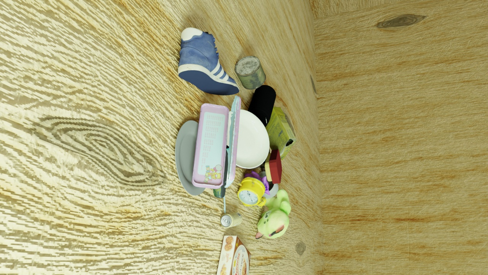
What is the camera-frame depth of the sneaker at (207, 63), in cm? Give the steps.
Edge pixels: (187, 27), (220, 94)
Actual span across the line of sight ≈ 19.0 cm
Span in pixels = √((220 − 187)² + (94 − 27)²) = 75 px
Focal length ≈ 350 px
Distance = focal length × actual span / span in pixels = 350 × 19.0 / 75 = 88.7 cm
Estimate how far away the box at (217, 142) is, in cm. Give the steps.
Edge pixels: (221, 105), (211, 189)
Actual span across the line of sight ≈ 19.4 cm
Span in pixels = √((221 − 211)² + (189 − 105)²) = 85 px
Distance = focal length × actual span / span in pixels = 350 × 19.4 / 85 = 79.9 cm
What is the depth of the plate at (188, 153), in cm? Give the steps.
Edge pixels: (185, 122), (193, 195)
Actual span across the line of sight ≈ 17.6 cm
Span in pixels = √((193 − 185)² + (195 − 122)²) = 73 px
Distance = focal length × actual span / span in pixels = 350 × 17.6 / 73 = 84.4 cm
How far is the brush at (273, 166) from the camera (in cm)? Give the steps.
Edge pixels: (271, 149), (276, 183)
Actual span across the line of sight ≈ 11.7 cm
Span in pixels = √((276 − 271)² + (183 − 149)²) = 34 px
Distance = focal length × actual span / span in pixels = 350 × 11.7 / 34 = 120.4 cm
